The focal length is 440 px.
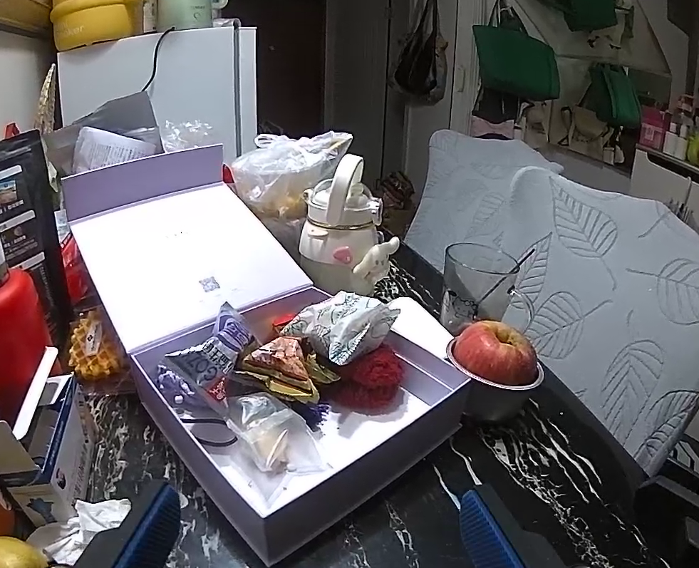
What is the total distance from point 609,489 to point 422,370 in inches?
8.48

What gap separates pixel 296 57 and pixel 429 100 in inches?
73.03

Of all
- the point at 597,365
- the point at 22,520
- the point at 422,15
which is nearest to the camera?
the point at 22,520

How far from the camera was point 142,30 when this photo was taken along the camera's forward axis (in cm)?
98.8

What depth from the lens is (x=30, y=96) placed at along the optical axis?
823 millimetres

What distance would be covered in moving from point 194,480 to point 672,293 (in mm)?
589

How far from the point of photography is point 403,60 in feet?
7.30

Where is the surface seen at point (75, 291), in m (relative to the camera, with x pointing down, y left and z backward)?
(-0.004, 0.319, -0.444)

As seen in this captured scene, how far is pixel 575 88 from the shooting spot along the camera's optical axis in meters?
2.10

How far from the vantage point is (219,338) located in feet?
1.14

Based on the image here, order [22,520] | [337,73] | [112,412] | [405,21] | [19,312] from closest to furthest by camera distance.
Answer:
[22,520], [19,312], [112,412], [405,21], [337,73]

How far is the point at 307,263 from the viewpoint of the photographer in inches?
20.90

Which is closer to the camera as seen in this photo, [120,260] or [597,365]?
[120,260]

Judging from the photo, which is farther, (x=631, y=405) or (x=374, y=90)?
(x=374, y=90)

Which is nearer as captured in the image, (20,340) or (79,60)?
(20,340)

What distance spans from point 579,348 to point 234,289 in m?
0.46

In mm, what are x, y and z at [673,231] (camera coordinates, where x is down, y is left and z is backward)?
(-98, -456, -494)

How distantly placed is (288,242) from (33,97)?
0.86 meters

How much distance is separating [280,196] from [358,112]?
10.320 ft

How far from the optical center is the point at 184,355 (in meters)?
0.32

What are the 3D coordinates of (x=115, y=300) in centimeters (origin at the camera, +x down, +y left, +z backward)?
(0.9, 23.3, -39.4)

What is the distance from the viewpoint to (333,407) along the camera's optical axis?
0.40 metres

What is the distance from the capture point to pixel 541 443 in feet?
1.21
